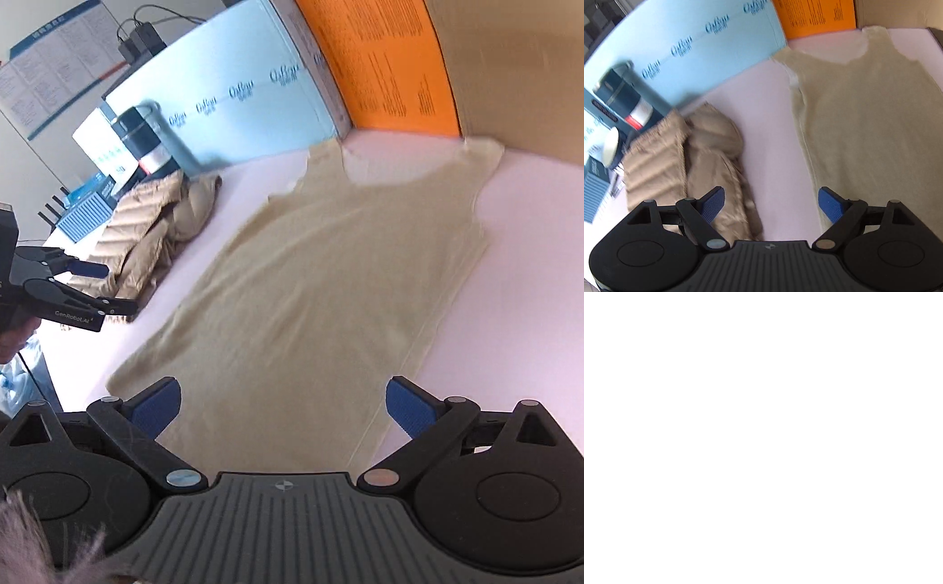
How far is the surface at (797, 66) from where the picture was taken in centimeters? 36.7 centimetres.
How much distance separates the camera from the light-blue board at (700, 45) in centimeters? 33.8 centimetres.
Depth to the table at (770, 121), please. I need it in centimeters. 31.8 centimetres.
